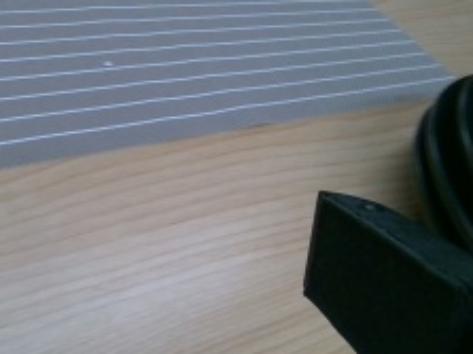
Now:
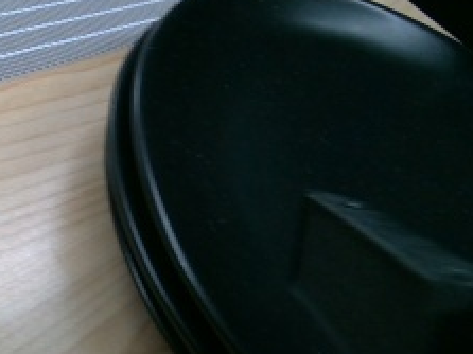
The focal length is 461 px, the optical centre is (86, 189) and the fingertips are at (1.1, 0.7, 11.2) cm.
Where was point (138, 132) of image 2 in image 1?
out of view
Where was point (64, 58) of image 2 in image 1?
[340, 107]
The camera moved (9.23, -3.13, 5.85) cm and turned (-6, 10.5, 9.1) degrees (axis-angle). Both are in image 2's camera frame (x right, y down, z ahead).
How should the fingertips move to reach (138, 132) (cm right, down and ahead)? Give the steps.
Same point in image 1: out of view, so can't triangulate
Depth by eye ≈ 13.1 cm
Right of the camera = (x − centre x) × depth / focal length = (138 − 86) × 13.1 / 461 = 1.5 cm
Down from the camera = (y − centre y) × depth / focal length = (132 − 189) × 13.1 / 461 = -1.6 cm
Offset = (right, down, depth) − fingertips = (1.5, -1.6, 13.1) − (1.1, 0.7, 11.2) = (0.4, -2.3, 1.9) cm
Would the fingertips close on that exact spot? no
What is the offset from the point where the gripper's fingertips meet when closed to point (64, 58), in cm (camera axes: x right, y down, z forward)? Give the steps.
Same point in image 1: (340, 107)
Lens distortion: small
With the camera's turn undone = (340, 107) rotated by (6, -10.5, -9.1) degrees = (226, 33)
Shift in x = 226 − 64 = 162 px
Pixels from centre = 226 − 86 = 140 px
Depth = (focal length × move right − pixels from centre × move ahead) / shift = (461 × 9.23 − 140 × 5.85) / 162 = (4255.03 − 819) / 162 = 3436.03 / 162 = 21.2 cm
Right of the camera = (x − centre x) × depth / focal length = (64 − 86) × 21.2 / 461 = -1.0 cm
Down from the camera = (y − centre y) × depth / focal length = (58 − 189) × 21.2 / 461 = -6.0 cm
Offset = (right, down, depth) − fingertips = (-1.0, -6.0, 21.2) − (1.1, 0.7, 11.2) = (-2.1, -6.7, 10.0) cm
Would the fingertips close on that exact spot? no
